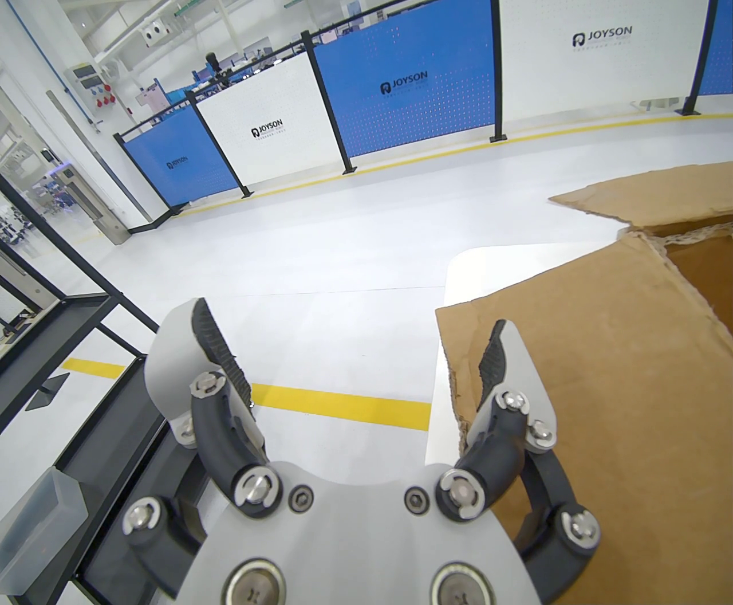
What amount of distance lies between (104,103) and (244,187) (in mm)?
2003

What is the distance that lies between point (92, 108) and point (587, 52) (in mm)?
4973

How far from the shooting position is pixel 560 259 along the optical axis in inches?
13.85

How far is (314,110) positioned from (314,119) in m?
0.076

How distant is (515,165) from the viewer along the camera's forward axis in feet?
6.362

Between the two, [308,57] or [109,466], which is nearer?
[109,466]

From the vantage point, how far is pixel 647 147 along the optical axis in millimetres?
1632

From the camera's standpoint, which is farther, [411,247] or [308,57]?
[308,57]

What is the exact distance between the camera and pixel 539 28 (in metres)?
1.739

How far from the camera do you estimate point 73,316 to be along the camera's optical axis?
0.734 metres

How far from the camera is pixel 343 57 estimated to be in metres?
2.148

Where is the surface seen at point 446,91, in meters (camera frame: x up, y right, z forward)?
(1.792, 0.744, 2.177)

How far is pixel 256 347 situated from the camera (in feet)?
4.606

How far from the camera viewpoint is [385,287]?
56.42 inches

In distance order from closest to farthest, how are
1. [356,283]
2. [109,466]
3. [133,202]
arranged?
[109,466]
[356,283]
[133,202]

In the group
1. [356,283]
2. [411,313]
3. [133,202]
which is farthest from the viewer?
[133,202]

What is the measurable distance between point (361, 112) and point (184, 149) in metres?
2.175

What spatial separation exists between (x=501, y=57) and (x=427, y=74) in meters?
0.555

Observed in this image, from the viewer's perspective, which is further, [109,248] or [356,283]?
[109,248]

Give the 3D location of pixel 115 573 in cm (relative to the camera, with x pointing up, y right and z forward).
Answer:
(-82.1, -75.1, 74.3)

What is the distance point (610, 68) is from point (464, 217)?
1733 millimetres

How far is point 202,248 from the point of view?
8.313ft

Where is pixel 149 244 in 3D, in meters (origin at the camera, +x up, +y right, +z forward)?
(0.756, -2.428, 3.121)
